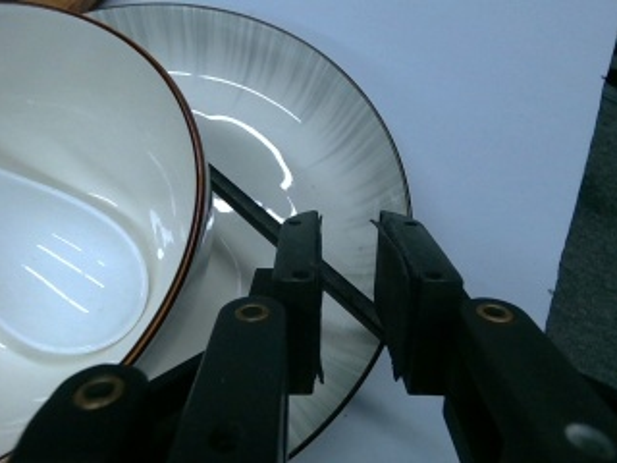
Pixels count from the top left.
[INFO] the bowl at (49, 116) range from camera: 5.0 inches.
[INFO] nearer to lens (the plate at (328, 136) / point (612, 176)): The plate at (328, 136).
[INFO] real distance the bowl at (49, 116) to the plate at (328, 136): 3.7 inches.
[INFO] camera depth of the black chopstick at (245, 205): 6.1 inches.
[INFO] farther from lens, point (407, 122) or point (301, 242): Point (407, 122).
